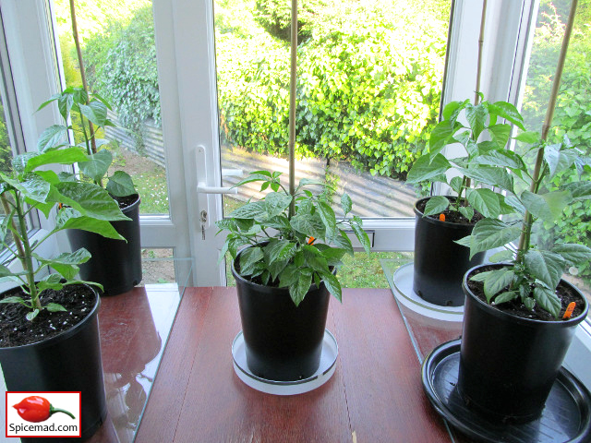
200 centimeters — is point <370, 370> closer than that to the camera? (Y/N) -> Y
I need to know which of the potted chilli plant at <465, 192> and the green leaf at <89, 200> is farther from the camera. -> potted chilli plant
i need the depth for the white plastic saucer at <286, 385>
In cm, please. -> 129
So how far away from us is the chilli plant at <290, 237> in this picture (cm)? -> 126
